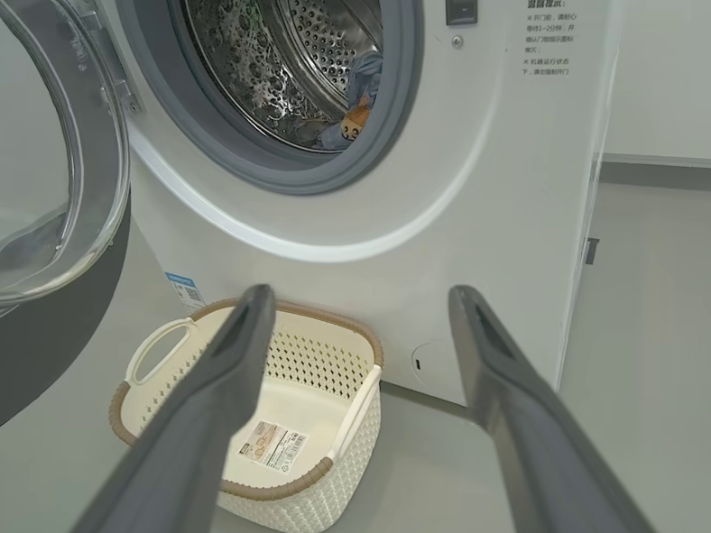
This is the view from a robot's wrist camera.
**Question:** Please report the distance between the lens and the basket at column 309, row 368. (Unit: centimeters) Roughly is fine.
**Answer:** 61 centimeters.

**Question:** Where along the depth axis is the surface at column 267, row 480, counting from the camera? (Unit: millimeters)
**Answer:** 529 millimeters.

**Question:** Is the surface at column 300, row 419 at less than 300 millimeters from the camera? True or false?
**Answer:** False.

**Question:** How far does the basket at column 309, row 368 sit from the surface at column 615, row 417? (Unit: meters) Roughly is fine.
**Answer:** 0.40 meters.

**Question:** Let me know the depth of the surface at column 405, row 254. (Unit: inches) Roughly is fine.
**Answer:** 18 inches.

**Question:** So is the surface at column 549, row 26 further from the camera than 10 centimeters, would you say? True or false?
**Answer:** True.

